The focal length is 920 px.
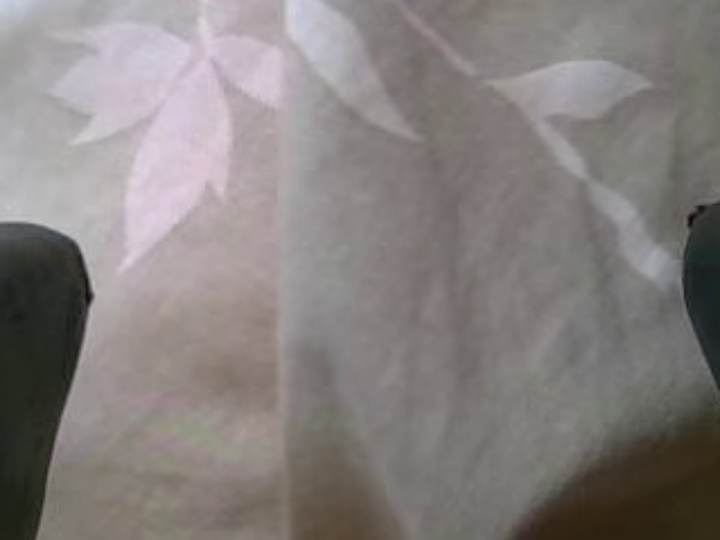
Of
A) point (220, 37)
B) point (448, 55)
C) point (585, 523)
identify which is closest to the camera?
point (585, 523)

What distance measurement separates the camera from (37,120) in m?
0.153

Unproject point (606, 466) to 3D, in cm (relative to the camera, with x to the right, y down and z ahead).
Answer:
(2.7, 2.1, 9.6)

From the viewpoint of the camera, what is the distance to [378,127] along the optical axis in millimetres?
116

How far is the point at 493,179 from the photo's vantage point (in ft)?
0.377

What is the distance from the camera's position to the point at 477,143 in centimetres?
11.6

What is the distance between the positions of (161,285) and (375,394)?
1.81 inches

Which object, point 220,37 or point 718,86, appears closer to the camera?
point 718,86

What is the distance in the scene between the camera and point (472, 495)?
98 millimetres

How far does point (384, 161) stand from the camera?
115 mm

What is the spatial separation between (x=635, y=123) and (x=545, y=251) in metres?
0.021

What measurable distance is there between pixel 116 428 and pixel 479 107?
0.228 ft

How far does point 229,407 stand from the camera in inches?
5.16

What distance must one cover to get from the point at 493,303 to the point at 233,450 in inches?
1.78

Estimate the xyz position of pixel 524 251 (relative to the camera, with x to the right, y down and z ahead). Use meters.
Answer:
(0.020, -0.002, 0.112)

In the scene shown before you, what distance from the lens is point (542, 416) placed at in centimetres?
10.2

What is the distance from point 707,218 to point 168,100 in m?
0.088

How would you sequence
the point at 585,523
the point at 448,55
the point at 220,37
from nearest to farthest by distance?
the point at 585,523 → the point at 448,55 → the point at 220,37

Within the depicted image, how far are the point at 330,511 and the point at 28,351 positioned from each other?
3.8 centimetres

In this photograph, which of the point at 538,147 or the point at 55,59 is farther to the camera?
the point at 55,59

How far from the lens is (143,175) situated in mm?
145

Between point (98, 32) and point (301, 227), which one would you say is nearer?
point (301, 227)

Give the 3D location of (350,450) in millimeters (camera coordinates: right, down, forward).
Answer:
(-1, 20, 99)
